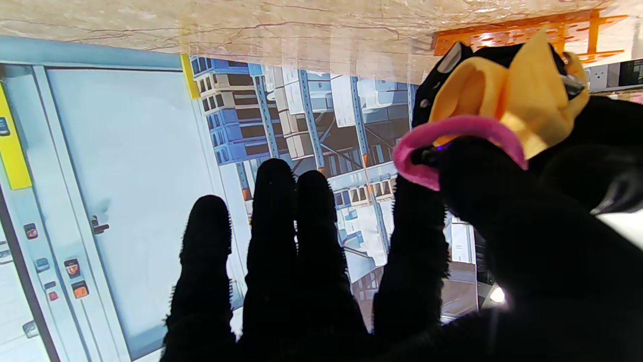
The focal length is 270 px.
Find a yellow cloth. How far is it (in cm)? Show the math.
Position in the image: (516, 94)
Edge pixels: (472, 57), (542, 150)
Size in pixels = √((542 - 472)² + (150 - 57)²) = 116 px
True size ≈ 5.3 cm
Distance from the camera = focal length · true size / size in pixels = 270 · 5.3 / 116 = 12.3 cm
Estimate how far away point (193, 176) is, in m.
0.42
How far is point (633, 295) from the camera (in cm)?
4.3
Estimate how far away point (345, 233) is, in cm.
61.8
